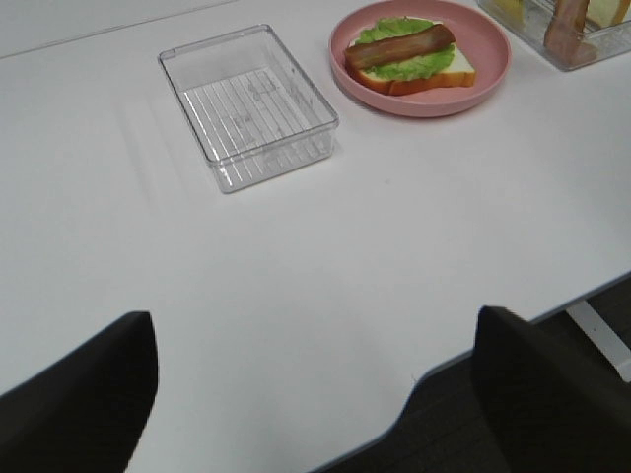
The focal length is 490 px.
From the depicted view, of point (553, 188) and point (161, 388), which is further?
point (553, 188)

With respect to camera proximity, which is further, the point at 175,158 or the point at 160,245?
the point at 175,158

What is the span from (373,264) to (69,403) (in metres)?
0.355

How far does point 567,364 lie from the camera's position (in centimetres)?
9.0

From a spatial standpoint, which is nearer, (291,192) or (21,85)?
(291,192)

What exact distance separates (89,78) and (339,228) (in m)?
0.374

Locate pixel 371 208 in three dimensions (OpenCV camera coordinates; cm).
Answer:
(5.5, -0.6, 46.2)

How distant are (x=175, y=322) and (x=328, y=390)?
134mm

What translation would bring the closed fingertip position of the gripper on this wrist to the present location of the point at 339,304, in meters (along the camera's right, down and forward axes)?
(0.021, 0.042, 0.279)

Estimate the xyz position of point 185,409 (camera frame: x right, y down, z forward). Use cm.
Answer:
(-9.1, 13.9, 35.0)

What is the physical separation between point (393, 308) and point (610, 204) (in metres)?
0.238

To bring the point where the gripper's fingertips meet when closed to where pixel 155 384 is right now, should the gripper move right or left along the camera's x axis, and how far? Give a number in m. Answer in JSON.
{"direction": "left", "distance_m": 0.038}

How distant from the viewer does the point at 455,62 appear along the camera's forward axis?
1.829 feet

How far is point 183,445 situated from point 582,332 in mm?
1056

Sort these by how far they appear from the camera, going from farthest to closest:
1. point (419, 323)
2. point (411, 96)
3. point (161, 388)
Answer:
1. point (411, 96)
2. point (419, 323)
3. point (161, 388)

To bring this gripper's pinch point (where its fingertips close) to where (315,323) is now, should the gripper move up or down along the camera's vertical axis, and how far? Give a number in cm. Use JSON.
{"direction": "down", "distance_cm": 5.5}

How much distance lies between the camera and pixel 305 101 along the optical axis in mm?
530

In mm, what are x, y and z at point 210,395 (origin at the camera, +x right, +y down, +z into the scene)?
(-75, 131, 356)

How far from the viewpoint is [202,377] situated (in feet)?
1.196

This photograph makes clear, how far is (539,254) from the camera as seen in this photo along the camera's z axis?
0.426 m

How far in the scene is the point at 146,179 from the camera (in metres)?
0.490

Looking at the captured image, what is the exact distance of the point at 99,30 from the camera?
658 millimetres

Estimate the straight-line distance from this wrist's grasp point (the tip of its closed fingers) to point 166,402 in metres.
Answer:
0.276

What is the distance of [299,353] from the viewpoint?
1.229 feet

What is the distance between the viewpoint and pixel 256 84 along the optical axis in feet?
1.906

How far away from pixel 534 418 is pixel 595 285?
36.9 cm

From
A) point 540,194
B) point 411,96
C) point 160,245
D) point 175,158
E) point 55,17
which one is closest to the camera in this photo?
point 160,245
